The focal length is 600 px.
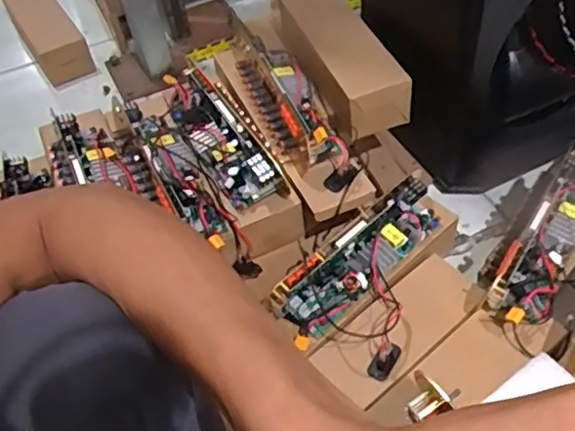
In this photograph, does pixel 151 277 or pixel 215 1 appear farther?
pixel 215 1

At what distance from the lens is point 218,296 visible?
248mm

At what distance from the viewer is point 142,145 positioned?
766mm

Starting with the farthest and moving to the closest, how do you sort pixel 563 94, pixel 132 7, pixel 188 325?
1. pixel 132 7
2. pixel 563 94
3. pixel 188 325

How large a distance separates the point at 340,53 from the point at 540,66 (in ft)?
1.103

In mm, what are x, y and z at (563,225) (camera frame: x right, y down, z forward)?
(346, 12, 741)

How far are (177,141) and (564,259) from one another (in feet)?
1.696

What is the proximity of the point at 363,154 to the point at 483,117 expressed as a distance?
17.9cm

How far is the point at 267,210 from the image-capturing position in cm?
74.8

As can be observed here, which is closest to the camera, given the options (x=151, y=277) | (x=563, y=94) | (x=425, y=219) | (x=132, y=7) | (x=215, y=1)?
(x=151, y=277)

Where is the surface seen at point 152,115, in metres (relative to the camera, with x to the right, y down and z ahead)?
(-0.189, -0.139, 0.847)

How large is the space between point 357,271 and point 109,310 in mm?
513

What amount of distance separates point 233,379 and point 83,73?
110.6 centimetres

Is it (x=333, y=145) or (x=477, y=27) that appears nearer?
(x=477, y=27)

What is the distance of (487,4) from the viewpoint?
685 mm

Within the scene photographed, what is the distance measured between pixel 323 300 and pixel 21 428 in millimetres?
510

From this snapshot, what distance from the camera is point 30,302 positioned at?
27.4cm

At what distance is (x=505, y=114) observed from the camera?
2.811 feet

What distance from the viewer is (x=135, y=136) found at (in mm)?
787

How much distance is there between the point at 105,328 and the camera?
0.867 ft

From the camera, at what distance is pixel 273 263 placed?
821 mm

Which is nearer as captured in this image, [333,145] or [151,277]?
[151,277]

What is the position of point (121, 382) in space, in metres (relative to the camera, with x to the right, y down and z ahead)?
(-0.072, 0.072, 0.256)
